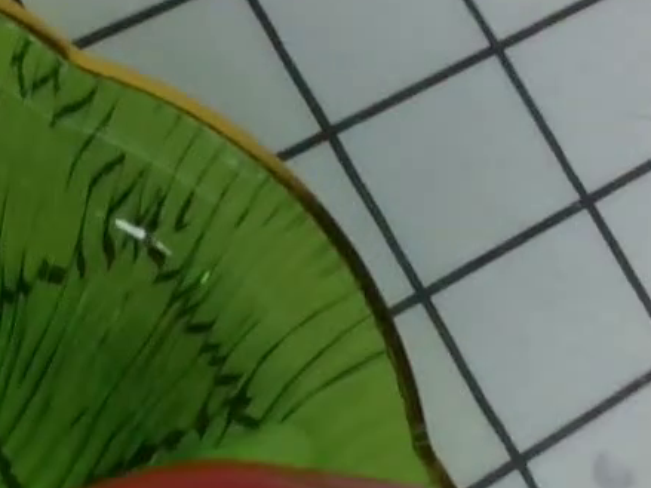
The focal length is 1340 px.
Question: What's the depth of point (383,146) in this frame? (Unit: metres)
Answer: It's 0.30 metres away.

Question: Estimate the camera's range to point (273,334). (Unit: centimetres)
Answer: It's about 25 centimetres away.

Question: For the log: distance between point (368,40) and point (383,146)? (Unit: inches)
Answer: It's about 1 inch.

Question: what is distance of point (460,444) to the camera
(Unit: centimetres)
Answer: It's roughly 29 centimetres from the lens.

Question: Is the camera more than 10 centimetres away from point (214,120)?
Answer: yes

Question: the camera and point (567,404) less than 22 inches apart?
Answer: yes

